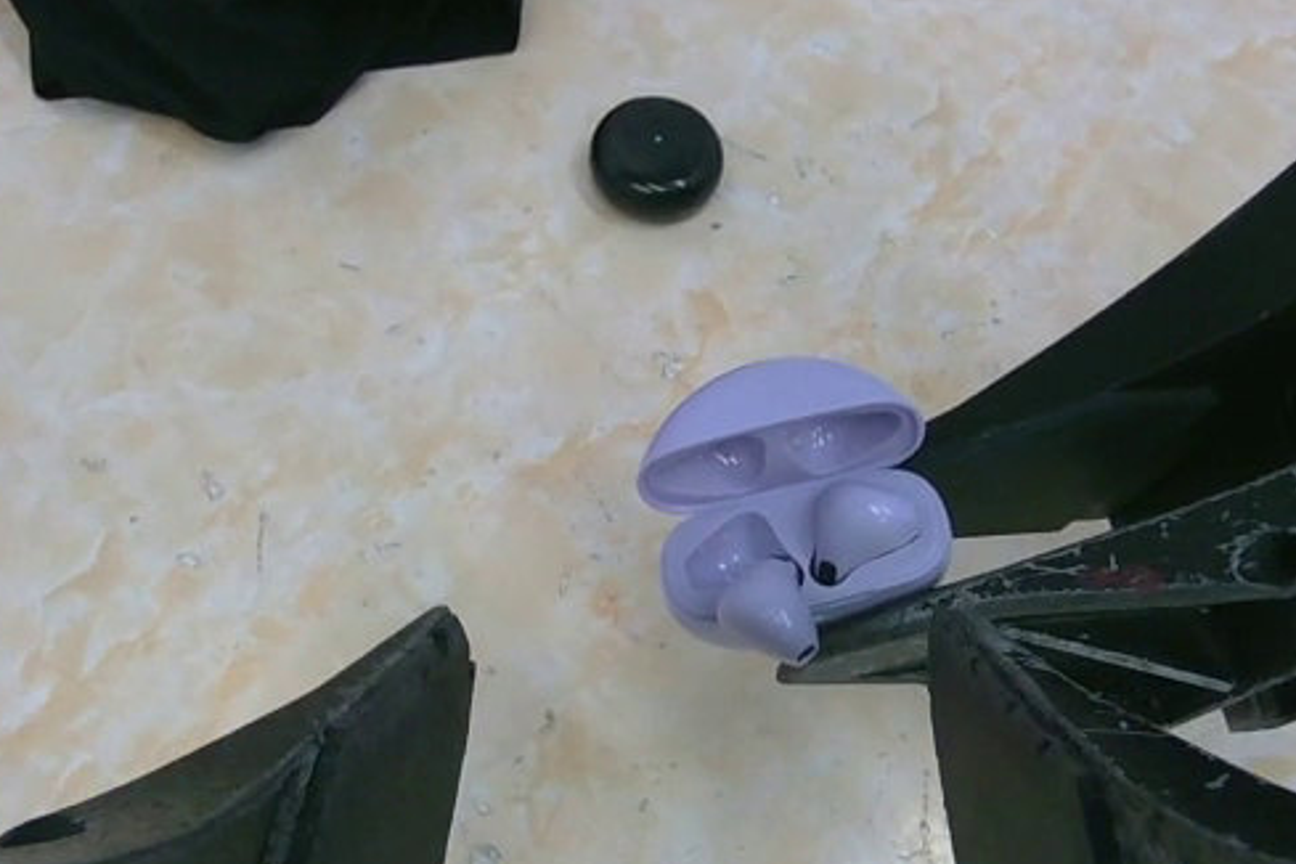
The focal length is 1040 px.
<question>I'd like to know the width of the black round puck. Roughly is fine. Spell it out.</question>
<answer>Five centimetres.</answer>
